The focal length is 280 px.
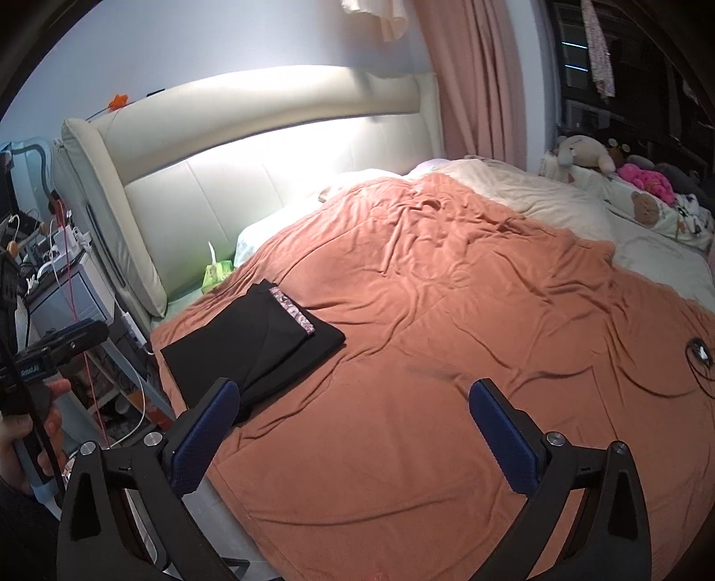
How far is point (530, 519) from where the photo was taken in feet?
0.130

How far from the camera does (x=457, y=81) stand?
1111mm

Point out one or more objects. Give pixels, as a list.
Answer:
- bedside cabinet [67,286]
- bare blanket [447,291]
- black cable [697,353]

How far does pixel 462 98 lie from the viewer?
1172 millimetres

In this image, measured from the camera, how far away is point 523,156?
3.843 ft
